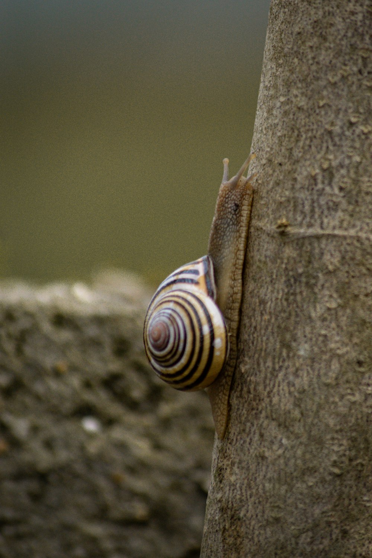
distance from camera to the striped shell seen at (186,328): 125 millimeters
